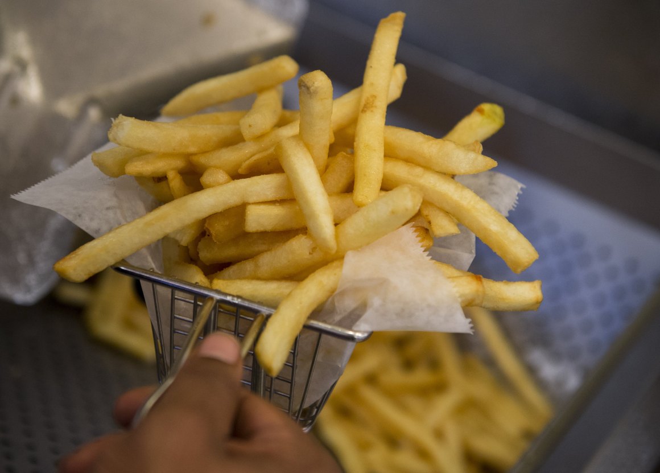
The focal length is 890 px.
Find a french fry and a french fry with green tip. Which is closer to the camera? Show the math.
French fry: pixel (167, 224), depth: about 32.8 cm
French fry with green tip: pixel (478, 124), depth: about 36.8 cm
Depths: 32.8 < 36.8
Closer to the camera: french fry
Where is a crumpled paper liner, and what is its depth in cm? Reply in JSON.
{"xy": [365, 267], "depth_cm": 32.6}
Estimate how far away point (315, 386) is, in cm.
35.2
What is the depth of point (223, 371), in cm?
26.2
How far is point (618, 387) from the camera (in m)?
0.475
